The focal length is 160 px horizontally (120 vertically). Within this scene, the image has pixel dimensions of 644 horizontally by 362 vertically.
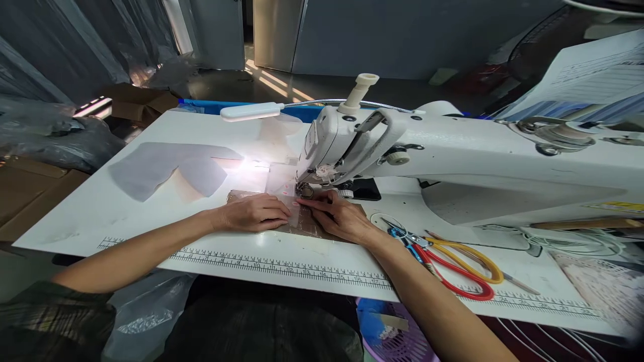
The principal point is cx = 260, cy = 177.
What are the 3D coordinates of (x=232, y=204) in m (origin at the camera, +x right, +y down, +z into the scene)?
(-0.047, 0.060, 0.265)

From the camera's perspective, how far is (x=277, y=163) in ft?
1.265

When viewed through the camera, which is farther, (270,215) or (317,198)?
(317,198)

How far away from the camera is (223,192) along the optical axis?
0.333 metres

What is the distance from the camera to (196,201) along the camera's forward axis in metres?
0.318

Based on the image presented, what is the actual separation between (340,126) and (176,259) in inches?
13.04

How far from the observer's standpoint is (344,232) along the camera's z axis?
0.251 m

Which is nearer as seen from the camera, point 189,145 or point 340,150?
point 340,150

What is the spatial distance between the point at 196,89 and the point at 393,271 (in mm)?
4112

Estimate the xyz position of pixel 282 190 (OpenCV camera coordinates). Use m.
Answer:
(0.049, 0.036, 0.338)

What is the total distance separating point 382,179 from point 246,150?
1.104ft

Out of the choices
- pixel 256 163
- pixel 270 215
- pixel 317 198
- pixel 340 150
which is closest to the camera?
pixel 340 150

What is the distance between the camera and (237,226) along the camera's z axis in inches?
9.67

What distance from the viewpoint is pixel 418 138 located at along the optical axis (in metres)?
0.139

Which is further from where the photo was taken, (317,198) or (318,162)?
(317,198)

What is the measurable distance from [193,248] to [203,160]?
24.8 centimetres

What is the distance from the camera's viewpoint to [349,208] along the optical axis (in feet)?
0.852

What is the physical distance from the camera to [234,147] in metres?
0.421

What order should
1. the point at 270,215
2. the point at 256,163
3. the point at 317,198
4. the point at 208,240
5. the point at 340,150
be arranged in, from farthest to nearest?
the point at 256,163, the point at 317,198, the point at 208,240, the point at 270,215, the point at 340,150

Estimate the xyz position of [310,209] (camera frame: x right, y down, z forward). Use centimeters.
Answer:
(10.0, 8.4, 31.0)

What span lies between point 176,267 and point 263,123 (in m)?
0.489

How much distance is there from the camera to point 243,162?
38.7 cm

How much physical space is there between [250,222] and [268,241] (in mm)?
70
